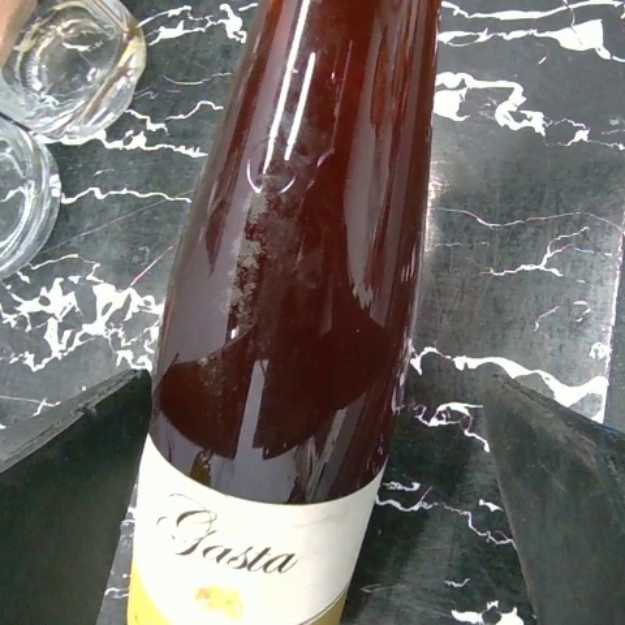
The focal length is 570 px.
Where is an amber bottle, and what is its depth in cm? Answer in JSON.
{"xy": [291, 300], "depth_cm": 13.1}
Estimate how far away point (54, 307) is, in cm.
30.8
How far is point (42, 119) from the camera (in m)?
0.32
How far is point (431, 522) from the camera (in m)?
0.23
